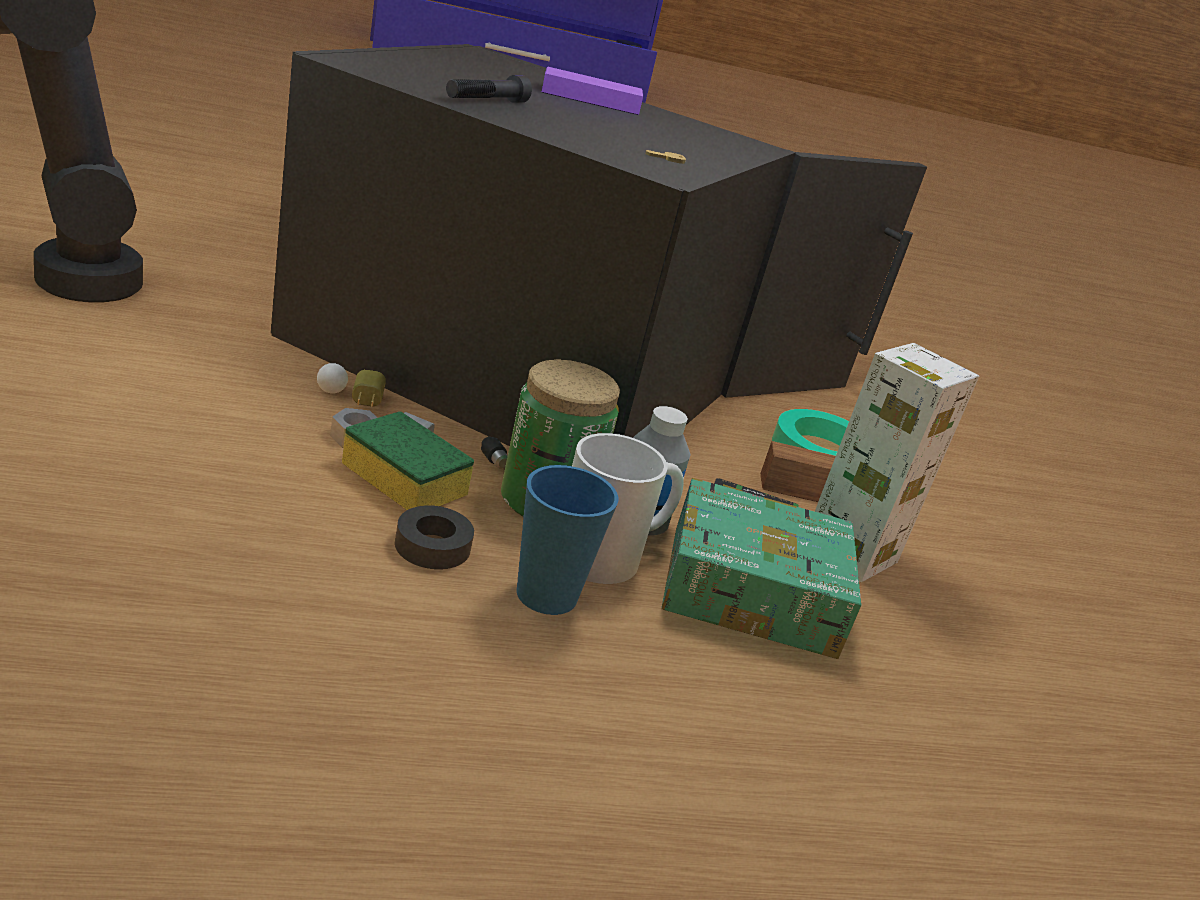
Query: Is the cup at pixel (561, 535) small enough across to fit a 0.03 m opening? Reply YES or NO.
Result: NO.
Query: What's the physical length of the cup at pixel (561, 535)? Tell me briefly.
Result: around 0.112 m
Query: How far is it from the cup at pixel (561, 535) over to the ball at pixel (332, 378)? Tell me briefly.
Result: Around 0.365 m, point to point.
